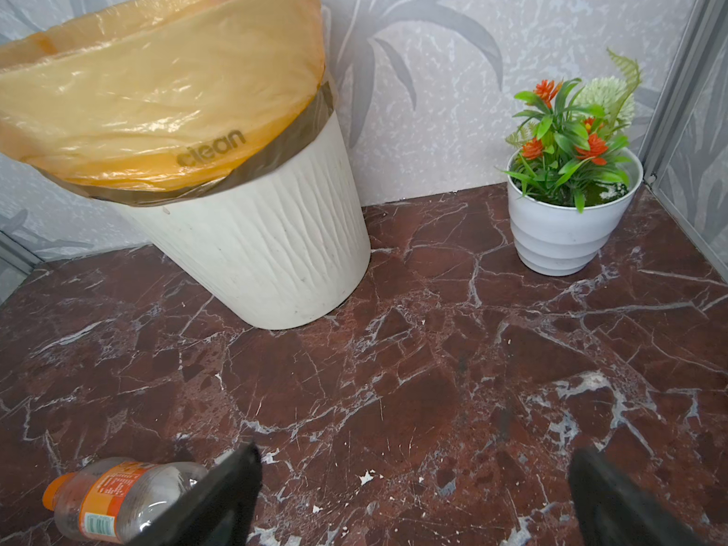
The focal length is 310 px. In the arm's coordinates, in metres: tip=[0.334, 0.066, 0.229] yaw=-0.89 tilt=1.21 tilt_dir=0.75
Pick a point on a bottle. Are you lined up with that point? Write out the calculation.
Bottle: pixel (104, 502)
Going straight down, the gripper lands at: (458, 539)
Error right in the picture ≈ -0.290 m
Error up in the picture ≈ 0.025 m
Picture right, in the arm's axes = (cos(yaw), sin(yaw)) = (cos(-0.89), sin(-0.89)) = (0.629, -0.777)
Picture up, in the arm's axes = (-sin(yaw), cos(yaw)) = (0.777, 0.629)
Move = error right × picture right + error up × picture up = -0.290 × (0.629, -0.777) + 0.025 × (0.777, 0.629) = (-0.163, 0.241) m
Target = tip + move = (0.334, 0.066) + (-0.163, 0.241) = (0.171, 0.307) m
Distance to move = √((-0.163)² + 0.241²) = 0.291 m
Lined up (within 0.02 m)? 0.291 ≥ 0.02, so no
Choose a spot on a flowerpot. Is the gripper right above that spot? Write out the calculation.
Flowerpot: pixel (560, 235)
Going straight down, the gripper lands at: (458, 539)
Error right in the picture ≈ 0.137 m
Error up in the picture ≈ 0.222 m
Picture right, in the arm's axes = (cos(yaw), sin(yaw)) = (cos(-0.89), sin(-0.89)) = (0.629, -0.777)
Picture up, in the arm's axes = (-sin(yaw), cos(yaw)) = (0.777, 0.629)
Move = error right × picture right + error up × picture up = 0.137 × (0.629, -0.777) + 0.222 × (0.777, 0.629) = (0.259, 0.033) m
Target = tip + move = (0.334, 0.066) + (0.259, 0.033) = (0.593, 0.099) m
Distance to move = √(0.259² + 0.033²) = 0.261 m
Lined up (within 0.02 m)? 0.261 ≥ 0.02, so no
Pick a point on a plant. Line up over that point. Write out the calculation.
Plant: pixel (569, 140)
Going straight down, the gripper lands at: (458, 539)
Error right in the picture ≈ 0.137 m
Error up in the picture ≈ 0.241 m
Picture right, in the arm's axes = (cos(yaw), sin(yaw)) = (cos(-0.89), sin(-0.89)) = (0.629, -0.777)
Picture up, in the arm's axes = (-sin(yaw), cos(yaw)) = (0.777, 0.629)
Move = error right × picture right + error up × picture up = 0.137 × (0.629, -0.777) + 0.241 × (0.777, 0.629) = (0.273, 0.045) m
Target = tip + move = (0.334, 0.066) + (0.273, 0.045) = (0.607, 0.111) m
Distance to move = √(0.273² + 0.045²) = 0.277 m
Already lined up (within 0.02 m)? 0.277 ≥ 0.02, so no
